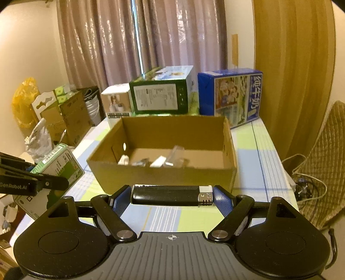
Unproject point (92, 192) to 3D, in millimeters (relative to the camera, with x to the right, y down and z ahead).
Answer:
(-239, 128, 432)

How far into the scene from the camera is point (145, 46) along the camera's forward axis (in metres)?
1.27

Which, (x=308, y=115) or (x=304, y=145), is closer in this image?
(x=308, y=115)

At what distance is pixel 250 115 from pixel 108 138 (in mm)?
574

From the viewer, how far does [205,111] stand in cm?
57.9

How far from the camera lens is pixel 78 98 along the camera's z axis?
1.26 meters

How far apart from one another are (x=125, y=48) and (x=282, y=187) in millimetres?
1627

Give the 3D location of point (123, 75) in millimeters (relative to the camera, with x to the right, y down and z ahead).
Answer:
(-512, -777, 1544)

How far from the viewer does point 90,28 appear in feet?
3.83

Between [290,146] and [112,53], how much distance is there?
173.1 cm

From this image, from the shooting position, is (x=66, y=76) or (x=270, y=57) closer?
(x=270, y=57)

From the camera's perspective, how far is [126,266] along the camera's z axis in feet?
0.13

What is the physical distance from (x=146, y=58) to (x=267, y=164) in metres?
1.38

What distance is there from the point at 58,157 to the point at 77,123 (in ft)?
4.25

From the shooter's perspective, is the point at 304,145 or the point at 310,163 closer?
the point at 310,163

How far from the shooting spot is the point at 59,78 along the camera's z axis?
1.53 meters

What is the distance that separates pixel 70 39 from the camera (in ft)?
4.25

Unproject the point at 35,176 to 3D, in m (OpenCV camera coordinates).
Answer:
(-0.156, 0.032, 0.133)

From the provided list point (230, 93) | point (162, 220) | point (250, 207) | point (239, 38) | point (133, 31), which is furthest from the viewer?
point (133, 31)

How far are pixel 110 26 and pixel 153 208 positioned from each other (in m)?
1.68

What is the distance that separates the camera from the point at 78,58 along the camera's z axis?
4.756 feet

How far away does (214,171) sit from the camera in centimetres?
29.3

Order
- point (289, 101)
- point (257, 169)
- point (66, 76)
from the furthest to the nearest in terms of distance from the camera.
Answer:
1. point (66, 76)
2. point (289, 101)
3. point (257, 169)
